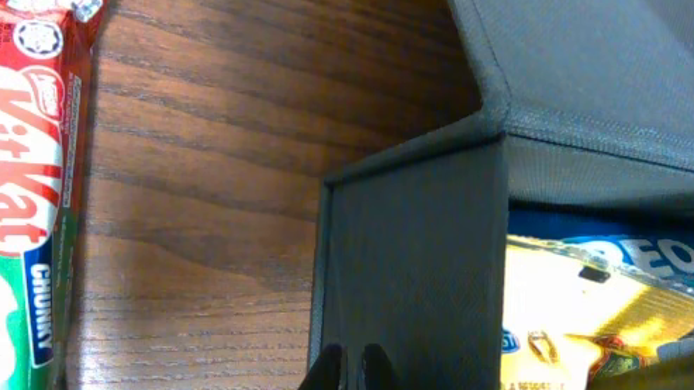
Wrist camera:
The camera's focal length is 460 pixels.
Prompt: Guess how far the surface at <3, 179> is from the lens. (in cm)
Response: approximately 9.8 cm

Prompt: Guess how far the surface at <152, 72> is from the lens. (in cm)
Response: approximately 13.1 cm

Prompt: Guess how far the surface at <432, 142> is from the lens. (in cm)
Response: approximately 9.1 cm

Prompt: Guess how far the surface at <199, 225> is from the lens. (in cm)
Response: approximately 13.3 cm

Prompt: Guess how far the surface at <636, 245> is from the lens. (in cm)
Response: approximately 14.0 cm

